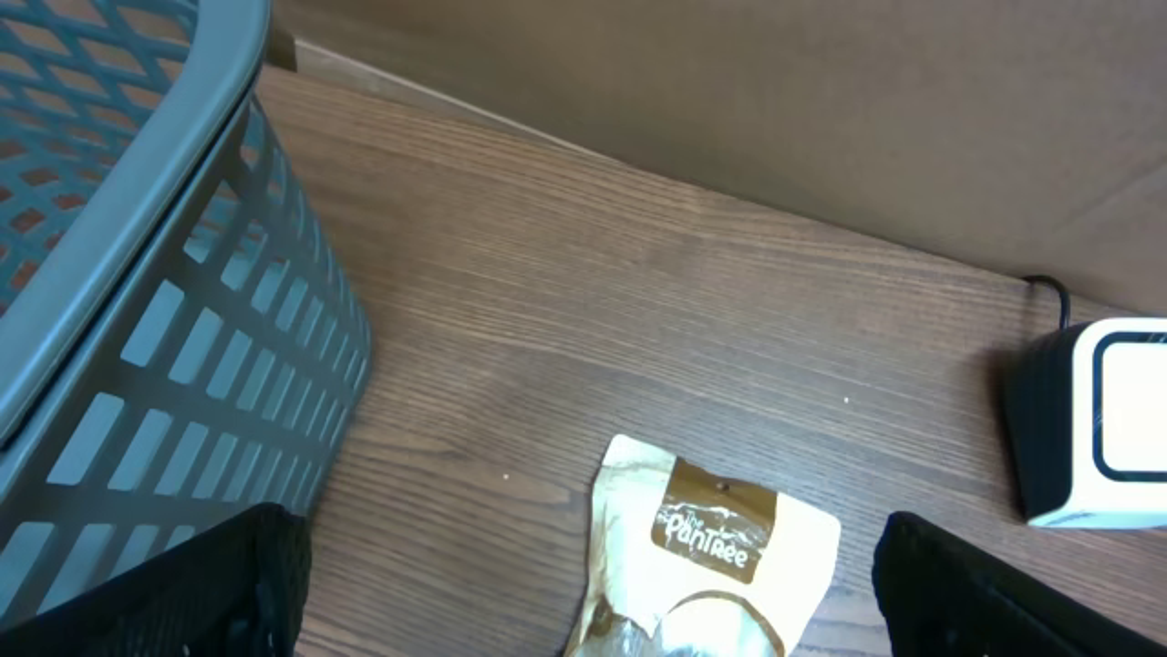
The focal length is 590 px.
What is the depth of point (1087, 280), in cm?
42.7
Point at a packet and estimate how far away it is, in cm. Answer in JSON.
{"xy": [712, 550], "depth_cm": 36.0}
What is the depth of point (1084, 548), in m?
0.38
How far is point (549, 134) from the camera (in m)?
0.50
